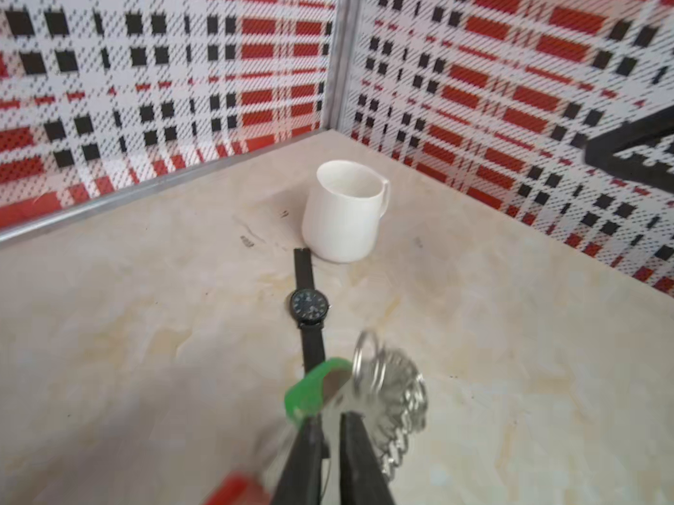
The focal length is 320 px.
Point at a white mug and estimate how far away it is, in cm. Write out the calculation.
Pixel: (334, 243)
Edges: (328, 260), (360, 163)
Size in pixels = sqrt((360 - 328)**2 + (260 - 163)**2) = 102 px
Physical size ~ 11.7 cm
Depth = focal length * physical size / size in pixels = 320 * 11.7 / 102 = 36.7 cm
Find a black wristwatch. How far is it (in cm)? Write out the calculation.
Pixel: (309, 305)
Edges: (291, 313), (328, 304)
Size in pixels = sqrt((328 - 291)**2 + (313 - 304)**2) = 38 px
Physical size ~ 3.9 cm
Depth = focal length * physical size / size in pixels = 320 * 3.9 / 38 = 32.8 cm
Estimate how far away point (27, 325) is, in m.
0.27
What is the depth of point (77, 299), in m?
0.30
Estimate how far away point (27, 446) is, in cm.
21.3
